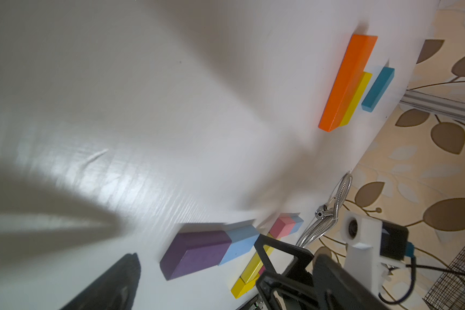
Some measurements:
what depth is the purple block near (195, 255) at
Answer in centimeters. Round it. About 14 cm.
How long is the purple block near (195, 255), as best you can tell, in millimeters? 61 mm.
